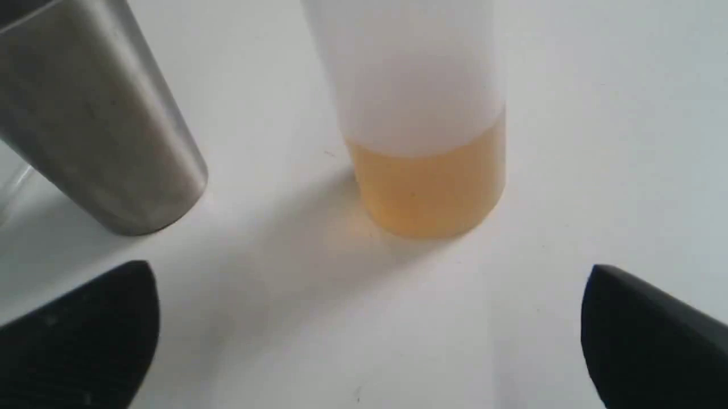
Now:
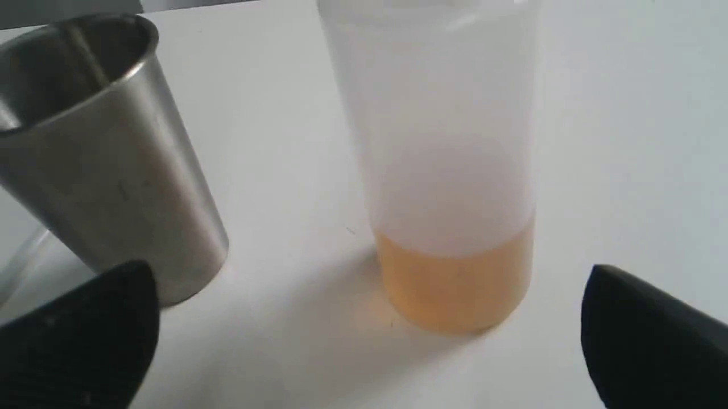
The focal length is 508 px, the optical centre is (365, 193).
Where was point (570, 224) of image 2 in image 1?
[547, 132]
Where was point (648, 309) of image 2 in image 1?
on the gripper
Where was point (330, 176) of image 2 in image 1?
[307, 102]
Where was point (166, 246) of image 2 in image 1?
[142, 170]
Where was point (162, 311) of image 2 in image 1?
[147, 239]
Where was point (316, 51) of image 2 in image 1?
out of view
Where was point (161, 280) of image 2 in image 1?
[141, 207]
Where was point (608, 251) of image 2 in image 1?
[584, 155]
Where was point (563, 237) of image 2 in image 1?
[540, 144]
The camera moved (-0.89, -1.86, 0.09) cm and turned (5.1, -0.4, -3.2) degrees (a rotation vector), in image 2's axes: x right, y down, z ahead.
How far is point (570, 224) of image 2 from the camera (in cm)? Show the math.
Same point in image 1: (547, 132)
Lens distortion: small
With the camera's turn undone = (547, 132) rotated by (-5.1, 0.4, 3.2) degrees = (552, 188)
Disparity in y = 188 - 224 = -36 px
Pixels from centre = 188 - 193 = -5 px
Depth = (focal length * move down - pixels from centre * move ahead) / disparity = (508 * (-1.86) - (-5) * 0.09) / (-36) = (-944.88 - (-0.45)) / (-36) = -944.43 / (-36) = 26.2 cm
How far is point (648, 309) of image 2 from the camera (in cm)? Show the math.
Same point in image 1: it moves with the camera, so can't triangulate
Depth by eye: about 9.5 cm
